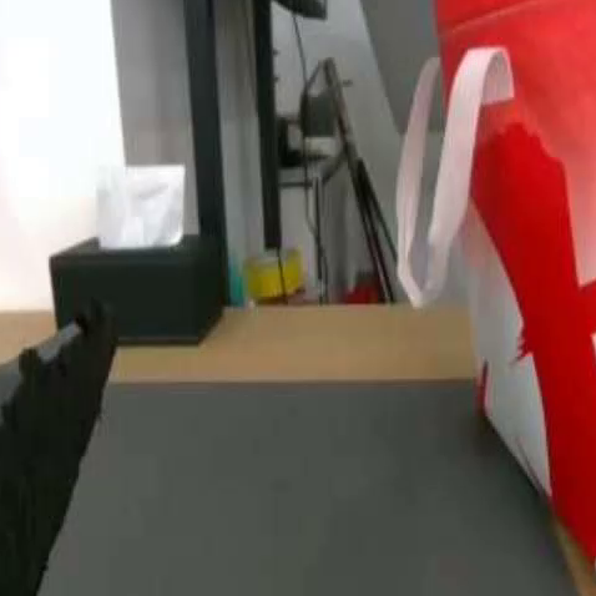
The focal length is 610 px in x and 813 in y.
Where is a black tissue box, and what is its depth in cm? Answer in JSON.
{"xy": [162, 293], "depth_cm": 77.8}
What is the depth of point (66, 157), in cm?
93.8
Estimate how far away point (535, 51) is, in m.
0.332
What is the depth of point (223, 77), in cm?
121.4
